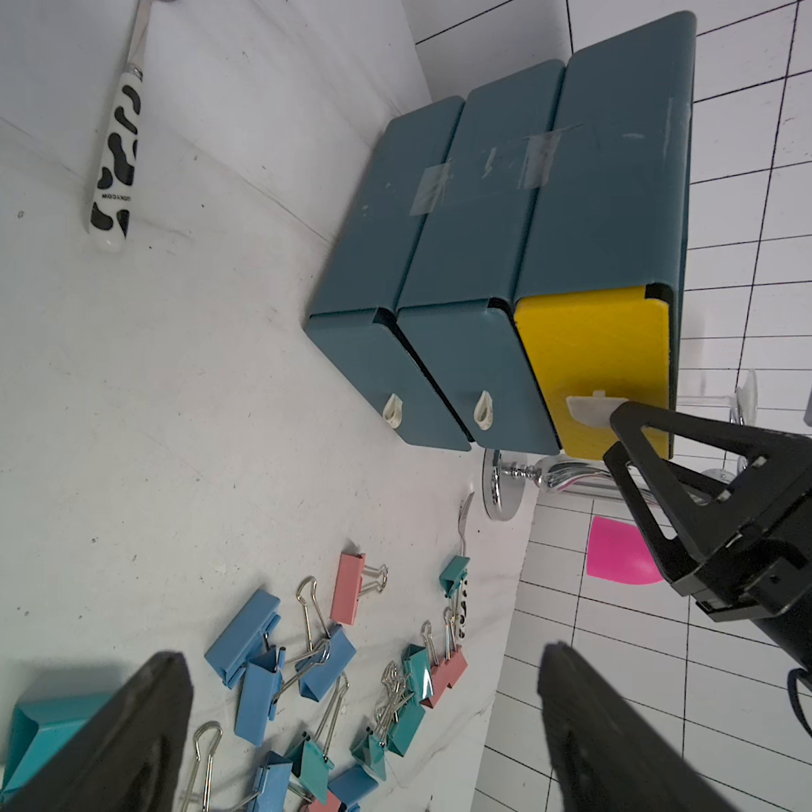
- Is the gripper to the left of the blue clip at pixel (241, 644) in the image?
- No
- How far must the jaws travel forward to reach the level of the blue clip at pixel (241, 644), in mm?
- 127 mm
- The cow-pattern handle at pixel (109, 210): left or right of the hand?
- Left
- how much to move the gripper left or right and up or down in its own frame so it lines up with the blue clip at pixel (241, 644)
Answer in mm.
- Left: 68 mm, down: 161 mm
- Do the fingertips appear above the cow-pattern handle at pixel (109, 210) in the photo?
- No
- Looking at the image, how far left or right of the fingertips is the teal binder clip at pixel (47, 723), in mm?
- Left: 127 mm
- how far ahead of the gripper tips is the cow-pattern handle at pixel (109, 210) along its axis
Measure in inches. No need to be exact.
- 6 in
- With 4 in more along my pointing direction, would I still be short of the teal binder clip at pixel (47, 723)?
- No
